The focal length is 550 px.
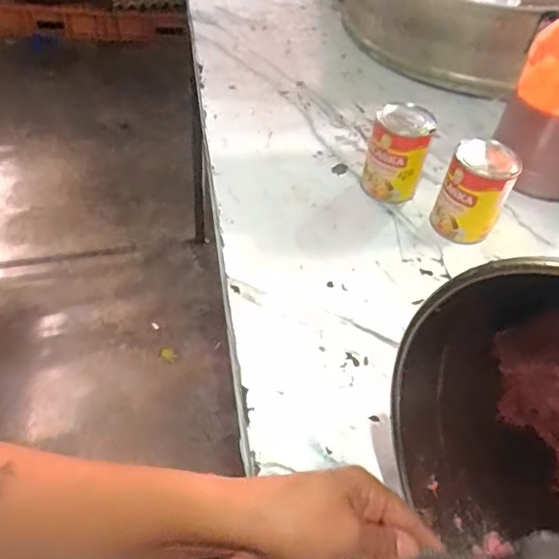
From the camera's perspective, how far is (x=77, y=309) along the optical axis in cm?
143.9

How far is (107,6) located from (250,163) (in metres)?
2.23

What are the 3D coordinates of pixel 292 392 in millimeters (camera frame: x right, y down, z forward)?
(12, 104, 510)

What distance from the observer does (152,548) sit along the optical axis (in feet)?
0.98

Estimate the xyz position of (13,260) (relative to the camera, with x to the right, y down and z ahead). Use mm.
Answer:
(-743, -53, 1543)

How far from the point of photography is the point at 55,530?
0.929ft

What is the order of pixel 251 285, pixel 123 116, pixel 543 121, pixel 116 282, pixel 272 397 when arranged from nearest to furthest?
pixel 272 397, pixel 251 285, pixel 543 121, pixel 116 282, pixel 123 116

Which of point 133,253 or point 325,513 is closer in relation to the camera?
point 325,513

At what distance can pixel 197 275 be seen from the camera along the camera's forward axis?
1.56 metres

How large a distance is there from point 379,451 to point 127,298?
1.13 meters

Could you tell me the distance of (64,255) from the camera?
156.4cm

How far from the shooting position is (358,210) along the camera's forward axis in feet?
2.29

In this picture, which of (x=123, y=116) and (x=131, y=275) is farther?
(x=123, y=116)

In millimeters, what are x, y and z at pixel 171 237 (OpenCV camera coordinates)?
(-328, -126, 1679)

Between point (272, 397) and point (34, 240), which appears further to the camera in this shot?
point (34, 240)

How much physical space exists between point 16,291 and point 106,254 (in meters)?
0.26

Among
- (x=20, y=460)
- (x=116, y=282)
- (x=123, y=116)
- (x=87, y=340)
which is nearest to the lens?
(x=20, y=460)

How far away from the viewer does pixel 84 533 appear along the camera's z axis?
11.27 inches

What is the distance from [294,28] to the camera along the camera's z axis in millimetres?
994

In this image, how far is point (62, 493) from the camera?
28.9cm

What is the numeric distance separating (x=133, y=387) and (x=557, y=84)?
106.6 cm

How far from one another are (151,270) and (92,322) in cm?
23.7

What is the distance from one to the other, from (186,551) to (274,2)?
1.07 metres
